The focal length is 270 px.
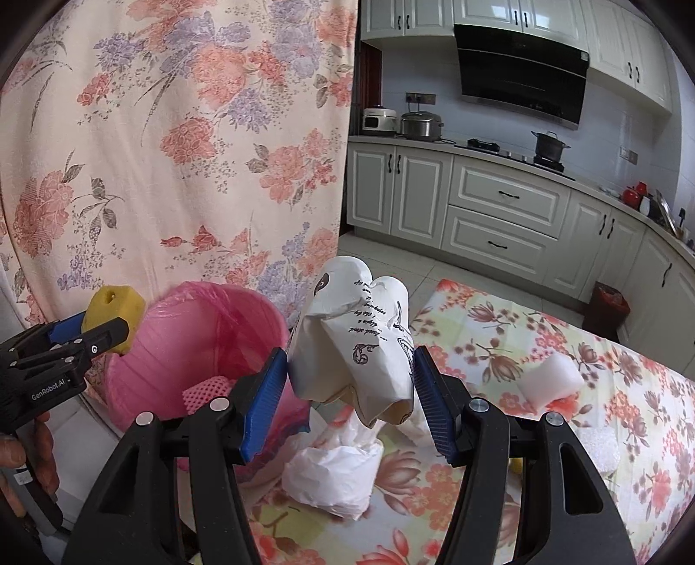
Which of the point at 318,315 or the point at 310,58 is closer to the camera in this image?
the point at 318,315

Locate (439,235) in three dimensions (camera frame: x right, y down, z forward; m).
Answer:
(0.593, -0.341, 1.674)

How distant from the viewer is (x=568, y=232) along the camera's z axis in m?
1.141

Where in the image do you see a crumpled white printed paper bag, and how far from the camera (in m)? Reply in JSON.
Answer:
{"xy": [361, 343], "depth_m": 0.098}

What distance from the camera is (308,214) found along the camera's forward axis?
56.2 centimetres

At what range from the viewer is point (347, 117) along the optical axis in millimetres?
520

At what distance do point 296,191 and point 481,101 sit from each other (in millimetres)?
1853

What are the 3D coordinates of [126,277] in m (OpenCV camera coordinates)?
(-0.314, -0.013, 0.281)

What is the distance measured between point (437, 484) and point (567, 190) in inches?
62.25

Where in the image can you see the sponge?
[113, 311]

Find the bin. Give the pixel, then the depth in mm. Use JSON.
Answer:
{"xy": [174, 348], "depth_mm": 342}

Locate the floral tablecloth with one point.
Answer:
(608,391)

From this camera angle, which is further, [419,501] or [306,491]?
[419,501]

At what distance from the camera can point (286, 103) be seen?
1.288 ft

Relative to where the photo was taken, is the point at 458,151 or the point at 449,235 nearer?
the point at 458,151

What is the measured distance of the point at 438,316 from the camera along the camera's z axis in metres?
0.408

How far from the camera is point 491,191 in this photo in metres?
1.336

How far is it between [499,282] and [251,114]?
1.702 m

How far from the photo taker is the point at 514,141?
1.450m

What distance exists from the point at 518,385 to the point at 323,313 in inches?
12.64

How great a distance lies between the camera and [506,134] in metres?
1.462
